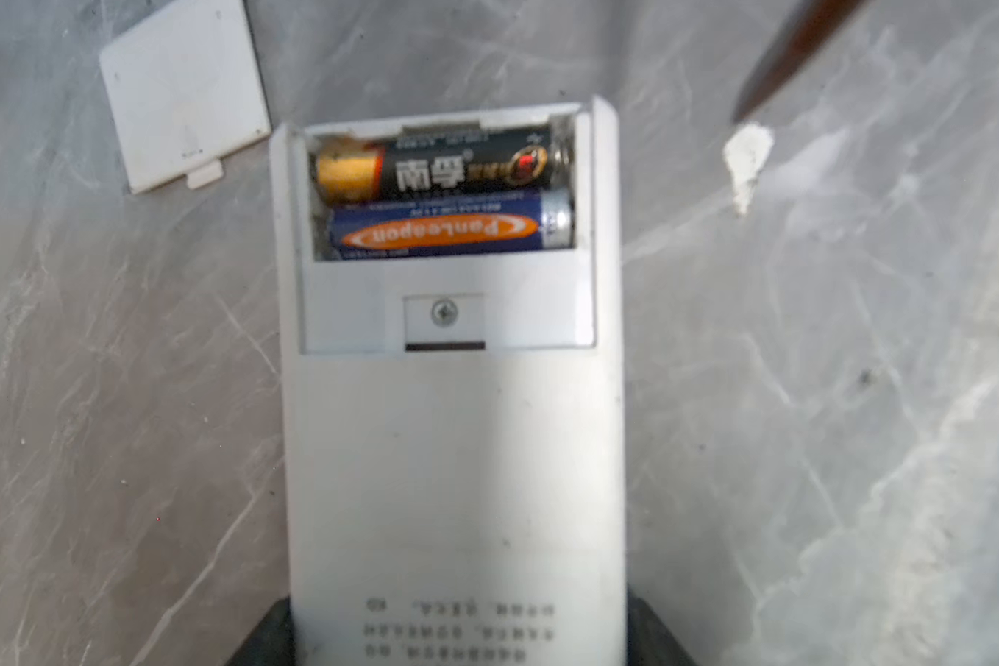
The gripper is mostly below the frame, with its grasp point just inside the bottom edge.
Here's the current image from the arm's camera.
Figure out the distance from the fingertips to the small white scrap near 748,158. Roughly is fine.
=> 4 inches
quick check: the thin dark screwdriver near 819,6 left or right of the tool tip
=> right
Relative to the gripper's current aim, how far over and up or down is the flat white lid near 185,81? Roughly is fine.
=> 3 inches left and 3 inches up
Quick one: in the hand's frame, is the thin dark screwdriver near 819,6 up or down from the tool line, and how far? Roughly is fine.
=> 4 inches up
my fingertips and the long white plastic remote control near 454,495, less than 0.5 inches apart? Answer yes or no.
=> no
